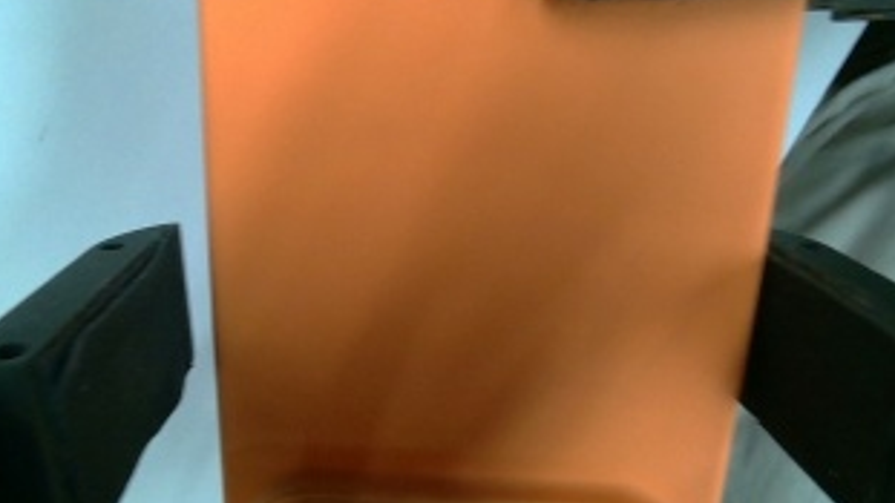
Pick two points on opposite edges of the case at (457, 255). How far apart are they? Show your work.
True size ≈ 6.9 cm
Opposite edges: (214, 255), (761, 255)
Size in pixels = 761 − 214 = 547 px
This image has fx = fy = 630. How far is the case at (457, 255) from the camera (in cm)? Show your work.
Depth = focal length × true size ÷ size in pixels = 630 × 6.9 ÷ 547 = 7.9 cm
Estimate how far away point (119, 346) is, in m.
0.074
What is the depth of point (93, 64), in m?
0.138
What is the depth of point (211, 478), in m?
0.175
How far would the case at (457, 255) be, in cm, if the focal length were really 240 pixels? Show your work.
Depth = focal length × true size ÷ size in pixels = 240 × 6.9 ÷ 547 = 3.0 cm
